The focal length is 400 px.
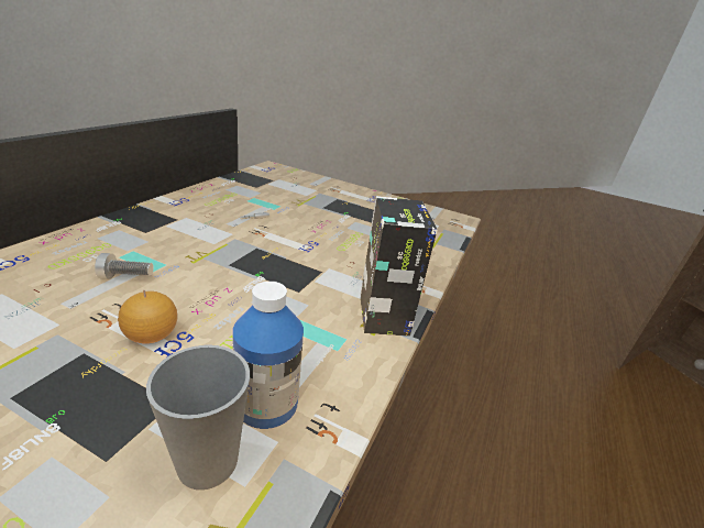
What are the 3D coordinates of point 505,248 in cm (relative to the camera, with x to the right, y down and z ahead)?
(101.8, -10.6, 262.8)

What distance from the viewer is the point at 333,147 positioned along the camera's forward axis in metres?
2.869

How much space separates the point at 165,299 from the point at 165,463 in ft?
0.619

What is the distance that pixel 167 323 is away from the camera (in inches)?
18.39

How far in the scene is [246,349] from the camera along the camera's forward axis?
35.1 centimetres

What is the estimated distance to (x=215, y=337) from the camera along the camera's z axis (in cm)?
50.6

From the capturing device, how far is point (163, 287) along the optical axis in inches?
22.92

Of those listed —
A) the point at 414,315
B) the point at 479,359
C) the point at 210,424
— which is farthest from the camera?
the point at 479,359

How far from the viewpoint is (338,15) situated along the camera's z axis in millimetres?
2443

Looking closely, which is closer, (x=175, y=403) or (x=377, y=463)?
(x=175, y=403)

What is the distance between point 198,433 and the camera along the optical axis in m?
0.292

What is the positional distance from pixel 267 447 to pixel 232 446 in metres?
0.063

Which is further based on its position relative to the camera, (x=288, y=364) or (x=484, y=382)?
(x=484, y=382)

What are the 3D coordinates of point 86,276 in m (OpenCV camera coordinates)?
(-0.390, 0.019, 0.582)

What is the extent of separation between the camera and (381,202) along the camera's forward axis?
1.713 ft

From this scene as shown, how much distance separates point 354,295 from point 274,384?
0.273 metres

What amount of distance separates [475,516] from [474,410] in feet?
1.227
